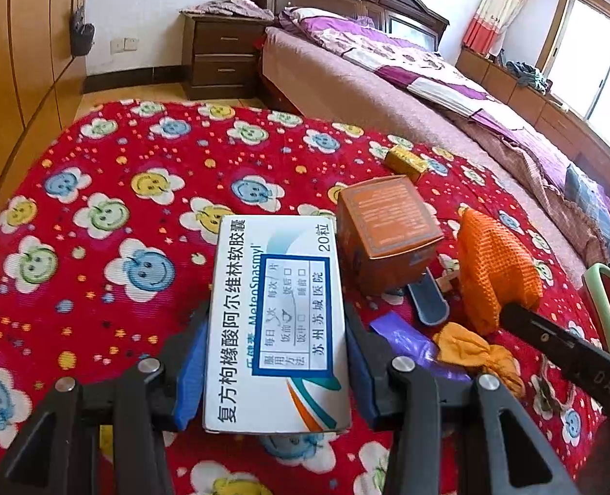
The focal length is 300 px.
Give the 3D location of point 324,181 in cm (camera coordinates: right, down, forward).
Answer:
(1.6, -5.4, 24.0)

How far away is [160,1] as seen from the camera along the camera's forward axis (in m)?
1.136

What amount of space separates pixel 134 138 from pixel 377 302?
0.236 meters

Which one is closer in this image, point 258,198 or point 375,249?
point 375,249

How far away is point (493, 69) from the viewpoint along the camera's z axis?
2275mm

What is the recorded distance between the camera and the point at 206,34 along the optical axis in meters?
1.201

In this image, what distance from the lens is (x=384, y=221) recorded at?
15.0 cm

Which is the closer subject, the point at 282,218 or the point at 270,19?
the point at 282,218

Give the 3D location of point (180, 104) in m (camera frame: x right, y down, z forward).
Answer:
(-0.133, -0.154, 0.275)

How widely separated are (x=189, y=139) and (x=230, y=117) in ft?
0.204

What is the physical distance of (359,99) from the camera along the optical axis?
93.7 centimetres

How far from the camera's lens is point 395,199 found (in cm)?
15.8

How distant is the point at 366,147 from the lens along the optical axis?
30.4 cm

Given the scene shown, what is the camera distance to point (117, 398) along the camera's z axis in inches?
2.24

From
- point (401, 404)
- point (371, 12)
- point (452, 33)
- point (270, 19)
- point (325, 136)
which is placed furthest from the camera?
point (452, 33)

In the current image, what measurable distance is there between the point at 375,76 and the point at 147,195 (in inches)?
44.28

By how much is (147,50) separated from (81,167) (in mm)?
1797

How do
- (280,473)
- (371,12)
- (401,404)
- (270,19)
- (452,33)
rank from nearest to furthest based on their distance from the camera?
1. (401,404)
2. (280,473)
3. (270,19)
4. (371,12)
5. (452,33)

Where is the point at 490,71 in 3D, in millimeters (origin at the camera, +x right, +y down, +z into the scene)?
(2040, -1809, 2312)

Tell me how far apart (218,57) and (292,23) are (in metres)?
0.467

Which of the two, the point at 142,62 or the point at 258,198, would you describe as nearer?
the point at 258,198

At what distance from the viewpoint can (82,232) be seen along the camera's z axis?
14.6 centimetres

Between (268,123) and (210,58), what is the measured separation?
1442 millimetres
